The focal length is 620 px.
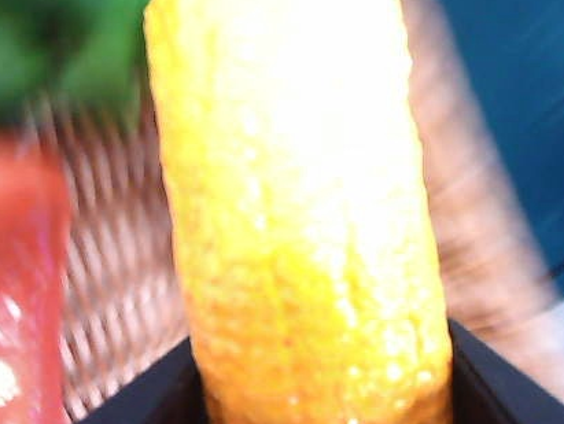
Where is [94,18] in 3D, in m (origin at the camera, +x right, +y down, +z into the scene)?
(-0.055, -0.057, 0.185)

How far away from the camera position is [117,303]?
20.9 centimetres

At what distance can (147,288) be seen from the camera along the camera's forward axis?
0.21 meters

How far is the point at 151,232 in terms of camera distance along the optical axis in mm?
212

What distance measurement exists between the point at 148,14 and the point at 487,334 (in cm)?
15.1

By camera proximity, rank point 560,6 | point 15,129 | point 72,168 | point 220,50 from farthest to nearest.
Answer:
point 560,6 > point 72,168 > point 15,129 > point 220,50

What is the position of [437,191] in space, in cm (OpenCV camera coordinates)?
(4.9, -0.7, 19.5)

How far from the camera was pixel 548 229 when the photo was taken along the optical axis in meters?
0.26

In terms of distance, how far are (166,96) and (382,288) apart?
0.135 ft

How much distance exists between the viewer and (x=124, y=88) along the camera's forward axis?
195mm

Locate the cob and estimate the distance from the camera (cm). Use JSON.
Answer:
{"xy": [301, 231], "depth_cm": 8.5}

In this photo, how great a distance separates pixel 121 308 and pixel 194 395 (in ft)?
0.37

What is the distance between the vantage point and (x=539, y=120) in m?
0.26

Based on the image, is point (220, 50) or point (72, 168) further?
point (72, 168)

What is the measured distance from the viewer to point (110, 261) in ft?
0.68

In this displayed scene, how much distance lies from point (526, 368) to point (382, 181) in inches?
5.51

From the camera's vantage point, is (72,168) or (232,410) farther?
(72,168)

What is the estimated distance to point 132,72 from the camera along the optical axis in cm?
19.4
